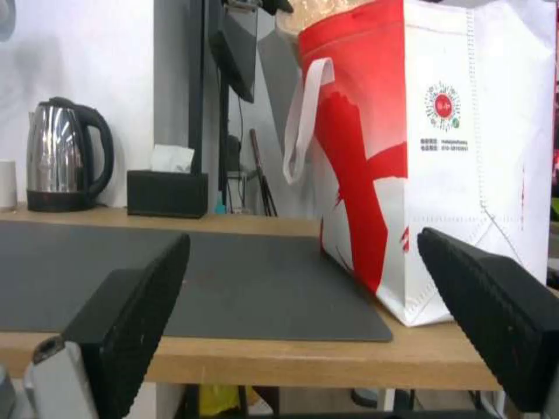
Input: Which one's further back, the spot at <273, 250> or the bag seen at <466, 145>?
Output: the spot at <273, 250>
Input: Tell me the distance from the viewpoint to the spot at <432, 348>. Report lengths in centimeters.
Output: 29.0 cm
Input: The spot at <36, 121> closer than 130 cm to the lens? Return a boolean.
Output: true
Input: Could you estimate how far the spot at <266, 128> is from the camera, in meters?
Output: 2.893 m
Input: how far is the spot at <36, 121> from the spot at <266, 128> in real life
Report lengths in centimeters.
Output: 224.5 cm
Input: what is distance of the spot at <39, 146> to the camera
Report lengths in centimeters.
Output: 74.8 cm
